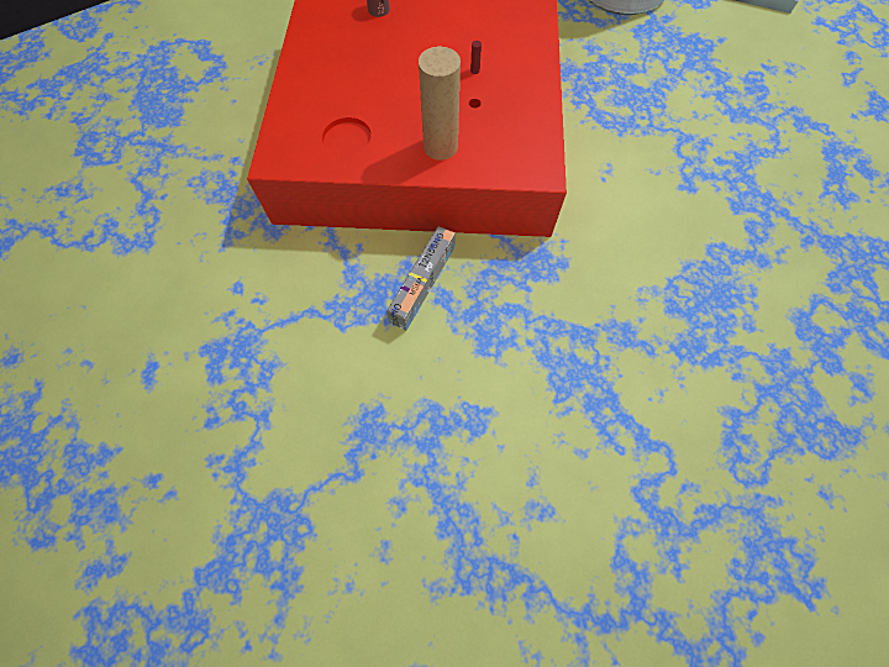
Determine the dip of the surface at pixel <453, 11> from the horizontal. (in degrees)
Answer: 0
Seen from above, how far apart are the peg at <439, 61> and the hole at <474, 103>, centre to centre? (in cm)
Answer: 4
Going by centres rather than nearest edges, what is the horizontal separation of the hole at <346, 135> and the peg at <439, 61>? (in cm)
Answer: 6
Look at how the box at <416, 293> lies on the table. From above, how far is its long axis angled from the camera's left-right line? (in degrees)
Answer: 63
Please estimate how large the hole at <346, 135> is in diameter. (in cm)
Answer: 3
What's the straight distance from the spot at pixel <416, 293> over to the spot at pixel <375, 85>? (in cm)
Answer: 14
